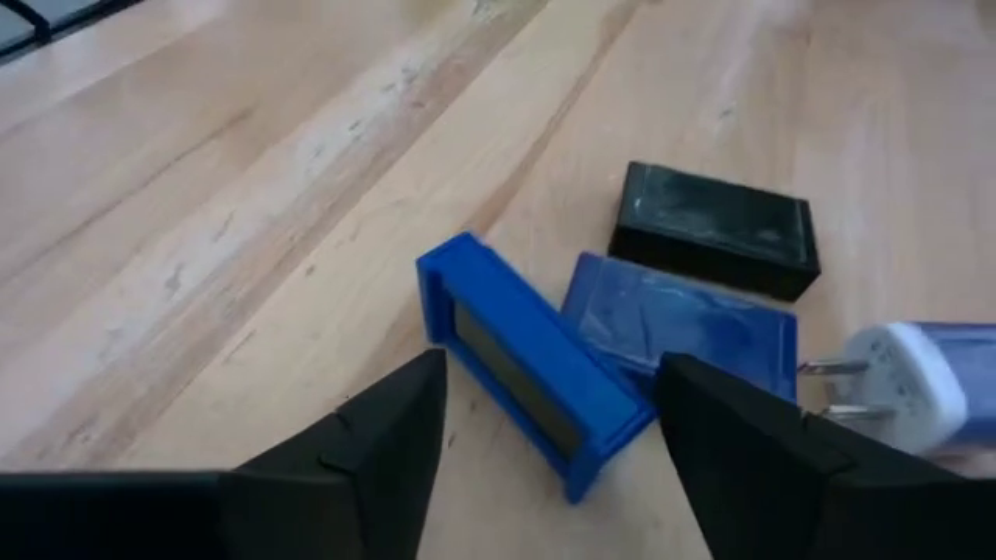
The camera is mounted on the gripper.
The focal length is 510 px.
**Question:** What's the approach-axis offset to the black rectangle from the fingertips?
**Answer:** 5.4 cm.

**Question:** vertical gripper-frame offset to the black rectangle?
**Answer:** 1.7 cm up.

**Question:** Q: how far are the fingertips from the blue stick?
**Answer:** 0.9 cm.

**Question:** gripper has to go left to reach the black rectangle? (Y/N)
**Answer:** N.

